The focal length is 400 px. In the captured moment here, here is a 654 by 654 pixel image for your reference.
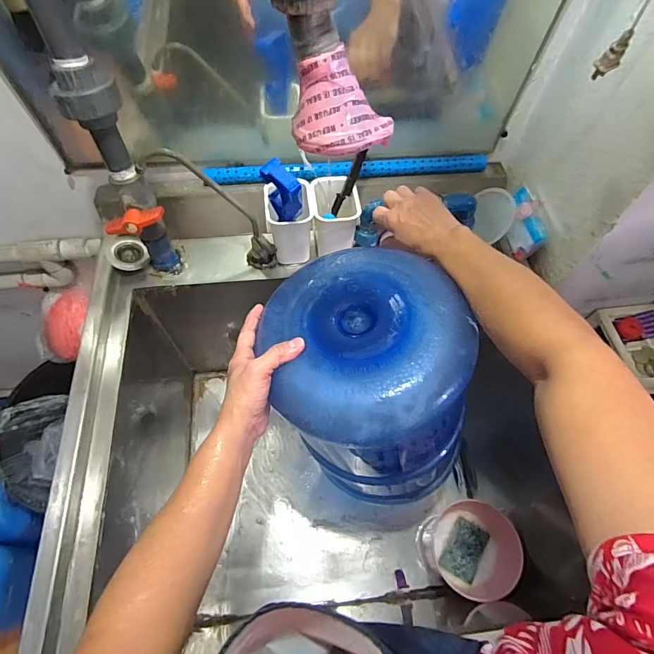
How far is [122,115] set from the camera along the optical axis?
0.74m

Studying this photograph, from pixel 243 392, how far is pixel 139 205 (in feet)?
1.10

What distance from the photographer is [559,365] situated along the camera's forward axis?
1.074 feet

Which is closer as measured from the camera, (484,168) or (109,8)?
(109,8)

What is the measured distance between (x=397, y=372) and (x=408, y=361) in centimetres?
1.6

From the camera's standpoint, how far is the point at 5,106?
557mm

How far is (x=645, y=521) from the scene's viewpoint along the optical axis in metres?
0.22

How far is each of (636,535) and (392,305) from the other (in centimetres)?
28.4

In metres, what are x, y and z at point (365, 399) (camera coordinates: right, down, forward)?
(0.037, 0.070, 0.390)

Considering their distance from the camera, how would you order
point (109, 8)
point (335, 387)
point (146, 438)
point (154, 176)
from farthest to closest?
1. point (146, 438)
2. point (154, 176)
3. point (109, 8)
4. point (335, 387)

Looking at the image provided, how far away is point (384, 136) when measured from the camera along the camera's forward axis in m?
0.27

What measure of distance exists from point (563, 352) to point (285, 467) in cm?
69.6

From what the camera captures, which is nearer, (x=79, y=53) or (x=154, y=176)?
(x=79, y=53)

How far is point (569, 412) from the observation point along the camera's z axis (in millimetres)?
303

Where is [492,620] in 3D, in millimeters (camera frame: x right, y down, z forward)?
(276, 490, 669)

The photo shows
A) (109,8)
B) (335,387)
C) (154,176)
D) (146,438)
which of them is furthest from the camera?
(146,438)

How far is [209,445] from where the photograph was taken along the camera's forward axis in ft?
1.28

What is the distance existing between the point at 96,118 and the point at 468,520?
2.805 feet

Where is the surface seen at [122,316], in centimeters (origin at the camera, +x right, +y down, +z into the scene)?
(-32.1, -1.7, 63.1)

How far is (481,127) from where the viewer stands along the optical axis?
30.65 inches

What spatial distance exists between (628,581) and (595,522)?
41 millimetres

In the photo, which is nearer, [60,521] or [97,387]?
[60,521]

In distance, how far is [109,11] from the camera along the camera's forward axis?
0.53 metres
